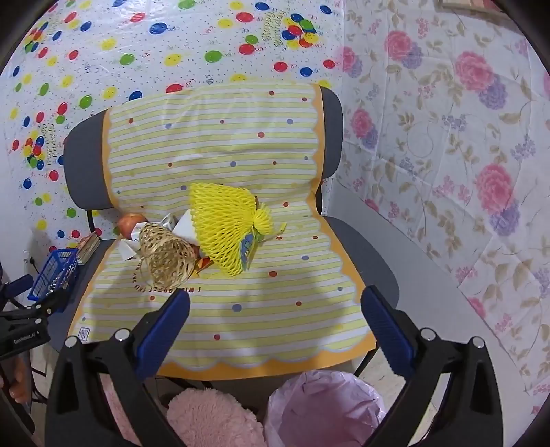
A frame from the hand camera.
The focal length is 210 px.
[request] Taking depth into account, what's the distance between pixel column 237, row 344 and pixel column 208, row 316? Reply in plain English.
[reply] About 66 mm apart.
[request] distance camera pixel column 276, row 58
Reply in plain English.
[reply] Maybe 519 mm.
[request] What's the distance to pixel column 208, row 316 from the camera position? Reply in plain English.
[reply] 305 mm or so.
[request] How far is pixel column 122, row 192 from me, looking through this camera? Reply in plain English.
[reply] It's about 449 mm away.
[request] How much distance separates the camera from pixel column 294, row 186? Reply in plain English.
[reply] About 547 mm.
[request] If I'm looking through this camera, how far away is pixel column 213, row 133? Reply in plain English.
[reply] Around 440 mm.
[request] Report the depth value at pixel column 200, row 90. Reply in plain English.
[reply] It's roughly 409 mm from the lens.
